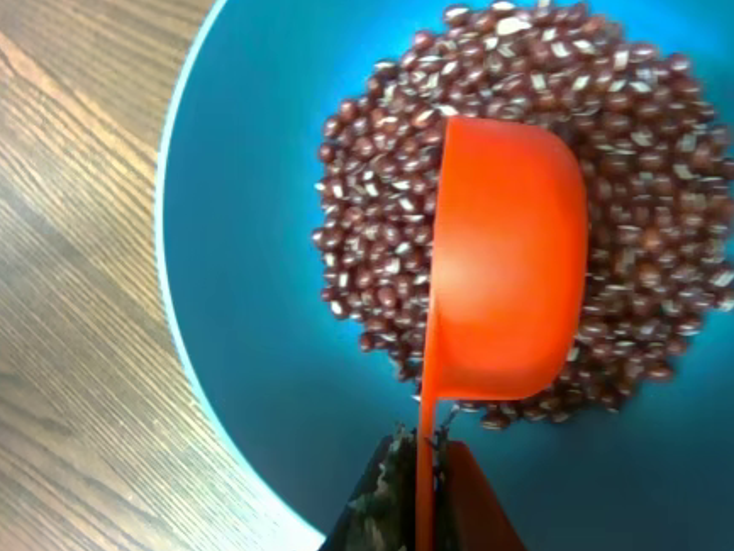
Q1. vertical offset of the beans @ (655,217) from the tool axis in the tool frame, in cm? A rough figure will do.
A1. 2 cm up

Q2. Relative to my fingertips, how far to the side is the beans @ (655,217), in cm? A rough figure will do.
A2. 6 cm right

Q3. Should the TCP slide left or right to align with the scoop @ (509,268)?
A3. right

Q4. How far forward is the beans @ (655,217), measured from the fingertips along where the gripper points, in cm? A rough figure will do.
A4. ~7 cm

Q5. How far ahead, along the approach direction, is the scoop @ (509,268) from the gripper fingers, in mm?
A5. ~16 mm

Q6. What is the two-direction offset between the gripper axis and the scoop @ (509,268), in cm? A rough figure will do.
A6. 1 cm right, 3 cm up

